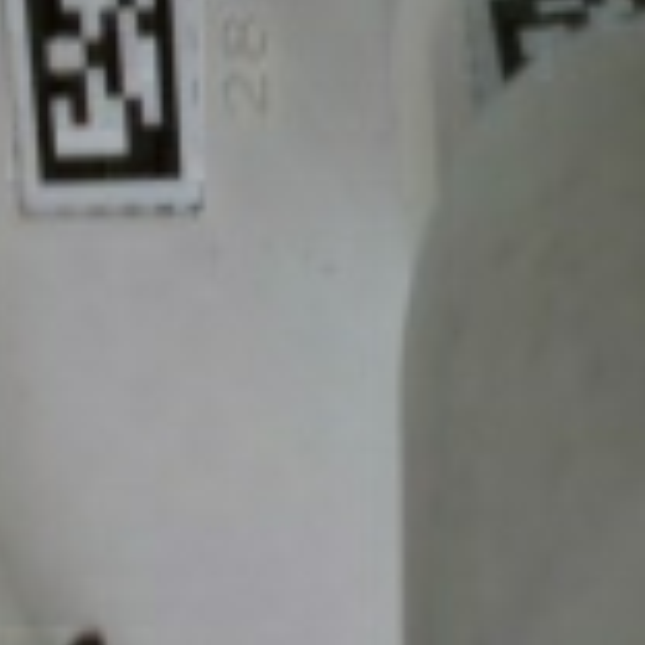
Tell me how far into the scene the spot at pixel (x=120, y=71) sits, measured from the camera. about 6 inches
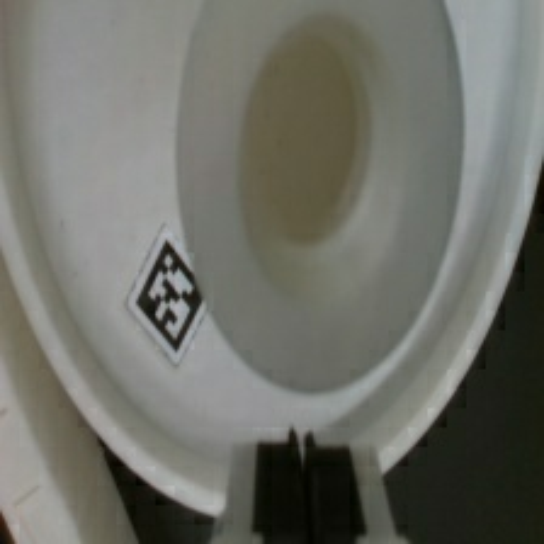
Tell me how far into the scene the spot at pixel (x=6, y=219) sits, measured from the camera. about 6 inches
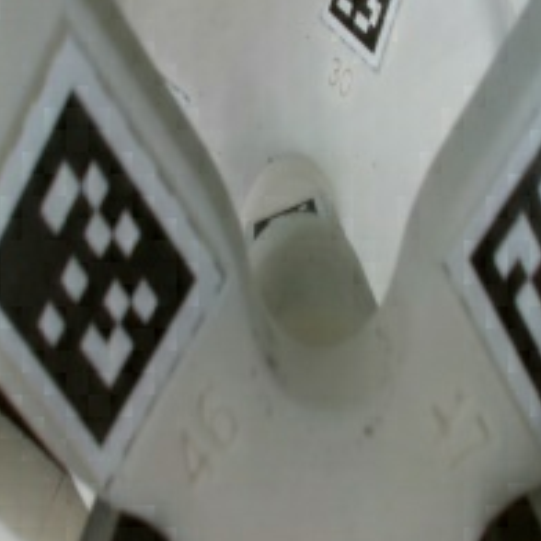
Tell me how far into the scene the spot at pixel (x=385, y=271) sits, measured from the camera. about 7 inches
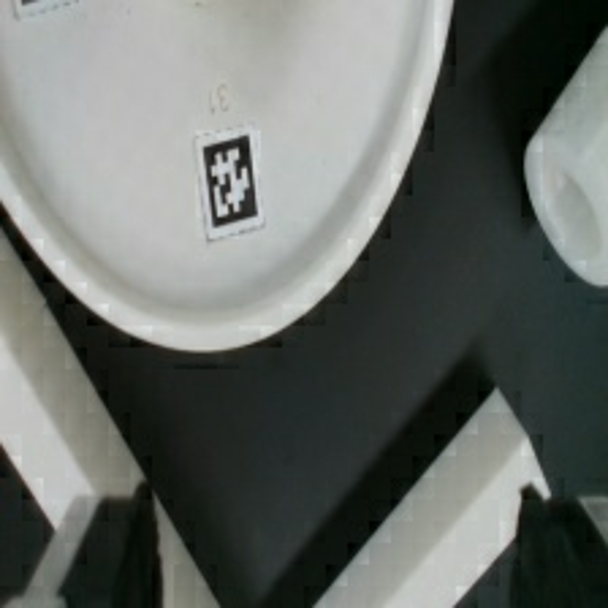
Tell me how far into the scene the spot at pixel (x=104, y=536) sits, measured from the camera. about 3 inches
